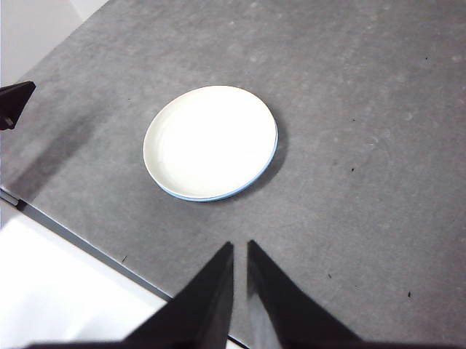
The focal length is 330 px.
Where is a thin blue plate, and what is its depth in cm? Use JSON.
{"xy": [262, 166], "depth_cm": 44.8}
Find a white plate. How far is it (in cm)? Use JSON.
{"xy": [210, 142], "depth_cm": 51.2}
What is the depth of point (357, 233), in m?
0.394
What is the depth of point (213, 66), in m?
0.623
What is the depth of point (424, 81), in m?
0.493
